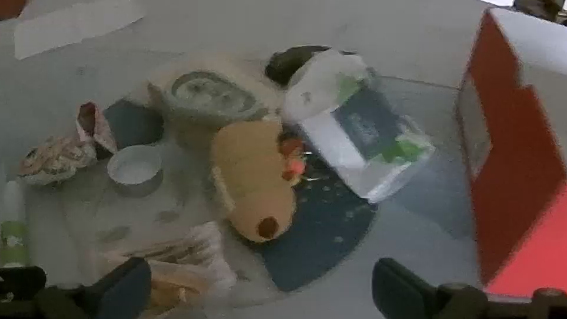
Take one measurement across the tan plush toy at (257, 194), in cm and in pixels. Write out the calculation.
Real size ≈ 7.7 cm
Endpoints: (239, 122), (270, 240)
Size in the image = √((270 - 239)² + (240 - 122)²) = 122 px
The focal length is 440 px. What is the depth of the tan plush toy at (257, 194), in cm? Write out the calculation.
Depth = focal length · real size / size in the image = 440 · 7.7 / 122 = 27.8 cm
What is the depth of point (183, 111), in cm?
32.2
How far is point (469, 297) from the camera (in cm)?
8.7
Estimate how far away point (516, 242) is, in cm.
22.0
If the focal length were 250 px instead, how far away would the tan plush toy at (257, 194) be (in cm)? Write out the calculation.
Depth = focal length · real size / size in the image = 250 · 7.7 / 122 = 15.8 cm
